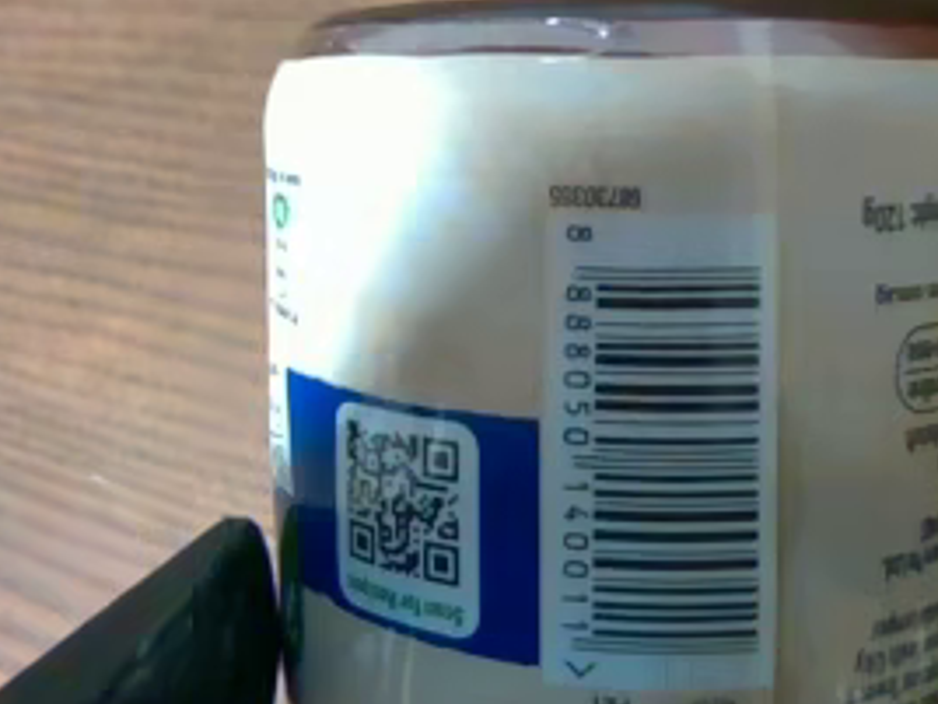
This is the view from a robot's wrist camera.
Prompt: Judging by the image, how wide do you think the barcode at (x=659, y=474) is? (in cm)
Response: 1.5 cm or so.

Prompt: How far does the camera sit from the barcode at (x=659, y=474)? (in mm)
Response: Maybe 77 mm.

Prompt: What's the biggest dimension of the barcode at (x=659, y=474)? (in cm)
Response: My estimate is 3.2 cm.

